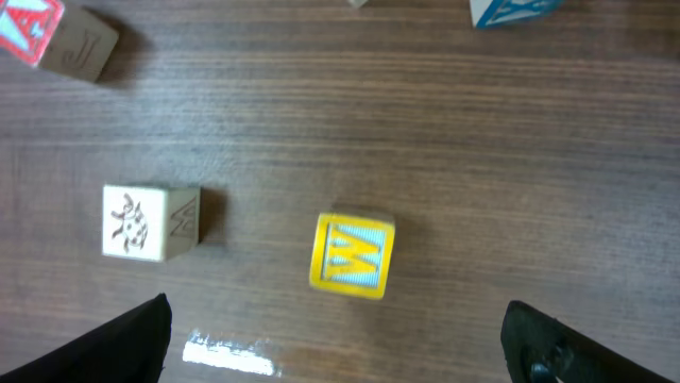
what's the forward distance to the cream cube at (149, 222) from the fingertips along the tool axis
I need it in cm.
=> 5.3 cm.
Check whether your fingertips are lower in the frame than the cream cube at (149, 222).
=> Yes.
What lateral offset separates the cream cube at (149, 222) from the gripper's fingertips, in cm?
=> 7.9 cm to the left.
